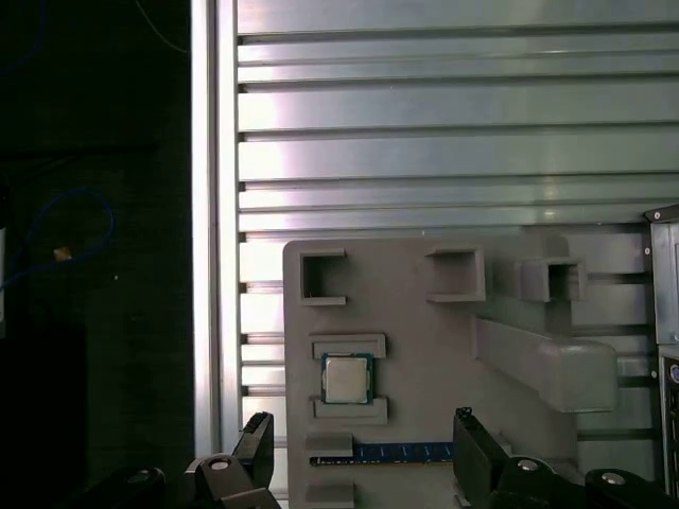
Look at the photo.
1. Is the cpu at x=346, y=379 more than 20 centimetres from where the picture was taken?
yes
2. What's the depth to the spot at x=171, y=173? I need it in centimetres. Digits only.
120.3
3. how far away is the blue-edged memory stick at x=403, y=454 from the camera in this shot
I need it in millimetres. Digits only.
299
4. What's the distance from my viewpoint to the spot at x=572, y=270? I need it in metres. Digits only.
0.287
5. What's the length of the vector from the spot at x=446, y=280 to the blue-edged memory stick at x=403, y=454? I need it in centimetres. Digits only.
13.0
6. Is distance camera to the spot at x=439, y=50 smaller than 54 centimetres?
yes
